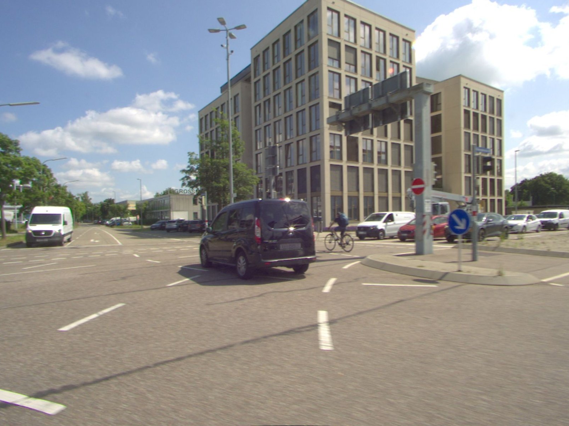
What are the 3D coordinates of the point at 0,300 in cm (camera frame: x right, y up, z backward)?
(-542, -161, -672)

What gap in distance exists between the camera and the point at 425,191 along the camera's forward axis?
12.2 m

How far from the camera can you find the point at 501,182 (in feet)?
209

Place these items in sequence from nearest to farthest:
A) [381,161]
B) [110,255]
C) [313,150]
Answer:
[110,255], [313,150], [381,161]

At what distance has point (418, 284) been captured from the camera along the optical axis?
7681mm

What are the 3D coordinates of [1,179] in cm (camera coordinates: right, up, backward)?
(-2196, 248, -2745)

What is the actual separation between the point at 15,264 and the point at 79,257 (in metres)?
2.41

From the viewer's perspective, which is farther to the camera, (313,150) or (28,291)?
(313,150)

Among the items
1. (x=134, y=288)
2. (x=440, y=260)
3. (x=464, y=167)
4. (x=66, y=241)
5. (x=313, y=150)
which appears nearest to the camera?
(x=134, y=288)

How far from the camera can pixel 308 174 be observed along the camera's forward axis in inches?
1679

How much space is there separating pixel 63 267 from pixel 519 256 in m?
15.6

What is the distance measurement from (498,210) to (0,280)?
231ft

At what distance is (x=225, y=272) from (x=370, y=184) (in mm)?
37208

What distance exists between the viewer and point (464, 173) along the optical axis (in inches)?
2218

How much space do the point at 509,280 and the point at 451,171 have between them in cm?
5559

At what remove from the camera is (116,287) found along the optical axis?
7745mm

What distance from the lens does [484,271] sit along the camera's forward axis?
9401mm

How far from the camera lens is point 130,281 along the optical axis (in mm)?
8567

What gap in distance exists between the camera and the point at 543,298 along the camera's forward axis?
642 centimetres

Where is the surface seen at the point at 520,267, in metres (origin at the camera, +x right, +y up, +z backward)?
(6.77, -1.52, -9.87)

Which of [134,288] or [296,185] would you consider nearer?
[134,288]

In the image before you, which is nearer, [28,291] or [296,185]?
[28,291]

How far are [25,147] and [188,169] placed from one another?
1278 centimetres
